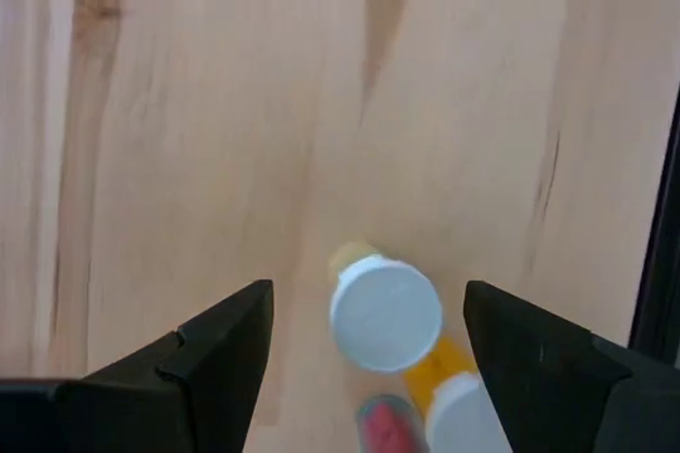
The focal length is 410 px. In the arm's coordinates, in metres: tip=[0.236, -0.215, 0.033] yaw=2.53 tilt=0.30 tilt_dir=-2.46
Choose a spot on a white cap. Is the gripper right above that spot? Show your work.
White cap: pixel (385, 321)
Where the gripper would land: (377, 300)
Error right in the image ≈ 0.000 m
Error up in the image ≈ -0.002 m
Image right, in the arm's axes = (cos(yaw), sin(yaw)) = (cos(2.53), sin(2.53)) = (-0.819, 0.574)
Image up, in the arm's axes = (-sin(yaw), cos(yaw)) = (-0.574, -0.819)
Move = error right × image right + error up × image up = 0.000 × (-0.819, 0.574) + (-0.002) × (-0.574, -0.819) = (0.001, 0.002) m
New position = tip + move = (0.236, -0.215) + (0.001, 0.002) = (0.237, -0.213) m
Length of the move = √(0.001² + 0.002²) = 0.002 m
Lined up (within 0.02 m)? 0.002 < 0.02, so yes
